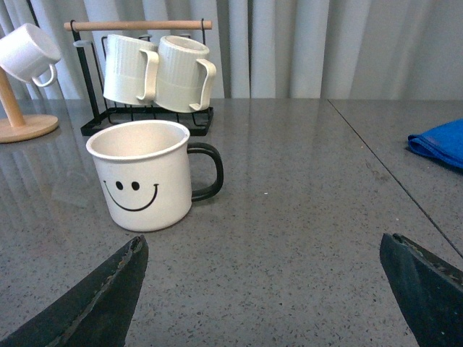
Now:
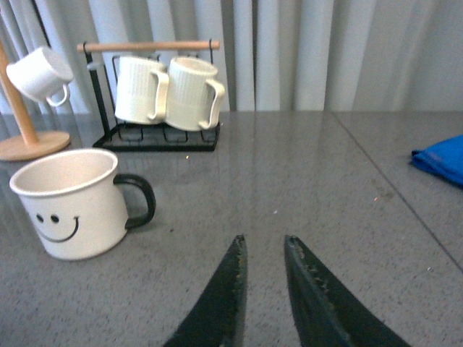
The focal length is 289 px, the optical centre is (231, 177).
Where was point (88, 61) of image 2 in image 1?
[76, 39]
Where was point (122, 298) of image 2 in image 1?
hidden
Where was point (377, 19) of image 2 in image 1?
[376, 5]
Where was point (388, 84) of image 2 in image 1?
[386, 73]
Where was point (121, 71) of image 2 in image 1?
[109, 49]
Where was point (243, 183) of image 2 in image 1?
[234, 165]
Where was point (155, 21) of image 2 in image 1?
[148, 3]
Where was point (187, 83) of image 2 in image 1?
[177, 62]
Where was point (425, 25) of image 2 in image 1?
[424, 12]
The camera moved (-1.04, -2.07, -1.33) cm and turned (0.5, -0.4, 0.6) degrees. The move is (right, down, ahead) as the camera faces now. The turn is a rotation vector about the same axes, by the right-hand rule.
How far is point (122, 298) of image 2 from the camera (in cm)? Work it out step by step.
In image 1: hidden, so can't triangulate
Estimated depth ≈ 25.0 cm
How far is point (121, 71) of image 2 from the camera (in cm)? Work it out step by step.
In image 1: (109, 49)
Lens distortion: small
Without the rotation = (109, 49) rotated by (-0.5, 0.4, -0.6) degrees = (111, 54)
Disparity in y = 54 - 71 = -17 px
Pixels from centre = 54 - 177 = -123 px
Depth = (focal length * move down - pixels from centre * move ahead) / disparity = (289 * (-2.07) - (-123) * (-1.33)) / (-17) = (-598.23 - 163.59) / (-17) = -761.82 / (-17) = 44.8 cm
